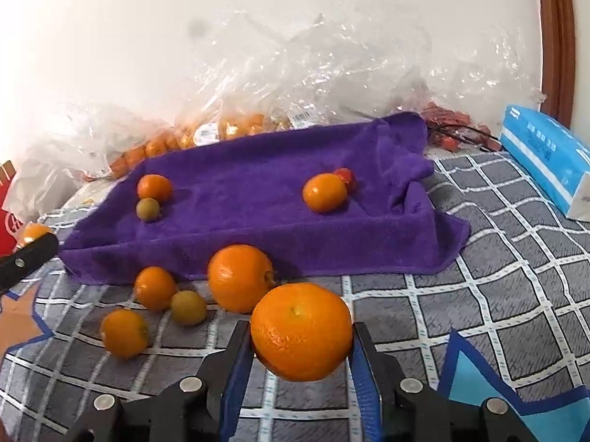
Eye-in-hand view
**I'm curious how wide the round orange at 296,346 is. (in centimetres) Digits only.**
3.8

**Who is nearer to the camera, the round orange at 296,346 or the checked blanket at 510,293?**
round orange

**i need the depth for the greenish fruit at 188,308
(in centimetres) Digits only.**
17.7

